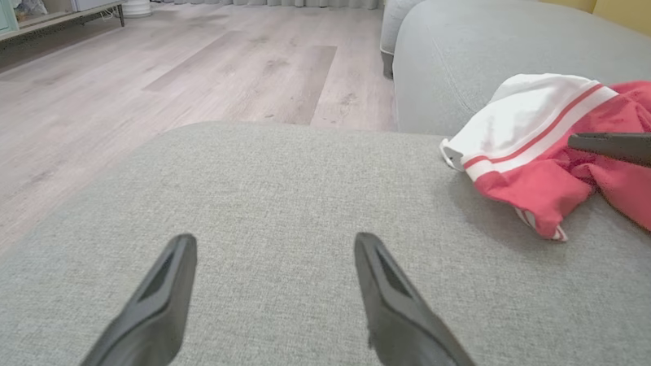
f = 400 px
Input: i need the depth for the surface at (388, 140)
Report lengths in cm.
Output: 40
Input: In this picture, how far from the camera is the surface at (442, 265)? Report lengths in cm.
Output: 23
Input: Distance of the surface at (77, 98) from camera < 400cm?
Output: yes
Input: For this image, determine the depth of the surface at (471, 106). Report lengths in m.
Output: 0.61
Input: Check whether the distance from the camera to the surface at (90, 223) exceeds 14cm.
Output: yes
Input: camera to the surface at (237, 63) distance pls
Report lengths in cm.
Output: 192
